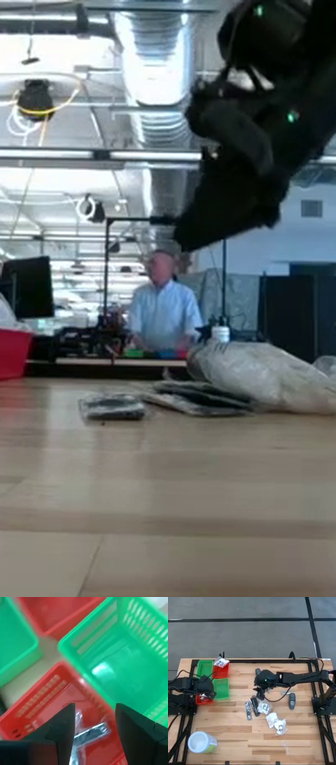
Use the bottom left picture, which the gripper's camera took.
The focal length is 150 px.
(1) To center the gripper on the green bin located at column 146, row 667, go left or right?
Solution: right
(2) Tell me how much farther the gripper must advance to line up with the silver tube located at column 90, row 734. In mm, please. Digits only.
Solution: 74
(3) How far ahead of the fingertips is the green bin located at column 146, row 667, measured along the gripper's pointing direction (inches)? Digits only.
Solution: 4.6
